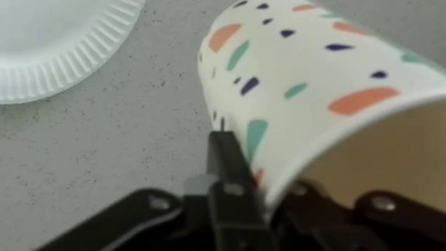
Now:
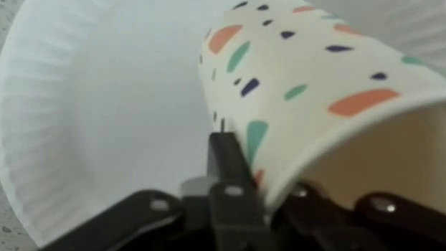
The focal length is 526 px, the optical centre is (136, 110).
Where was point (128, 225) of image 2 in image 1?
on the gripper
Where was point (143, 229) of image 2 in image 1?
on the gripper
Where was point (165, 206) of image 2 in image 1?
on the gripper
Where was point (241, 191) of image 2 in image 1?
on the gripper
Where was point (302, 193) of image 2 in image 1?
on the gripper
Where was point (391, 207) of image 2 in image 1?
on the gripper
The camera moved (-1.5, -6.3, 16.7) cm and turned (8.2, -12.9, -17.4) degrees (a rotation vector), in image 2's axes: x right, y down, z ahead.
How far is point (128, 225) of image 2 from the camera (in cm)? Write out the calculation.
In image 1: it moves with the camera, so can't triangulate
Depth by eye ≈ 11.1 cm
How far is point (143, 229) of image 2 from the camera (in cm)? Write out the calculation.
In image 1: it moves with the camera, so can't triangulate
Depth by eye ≈ 11.0 cm
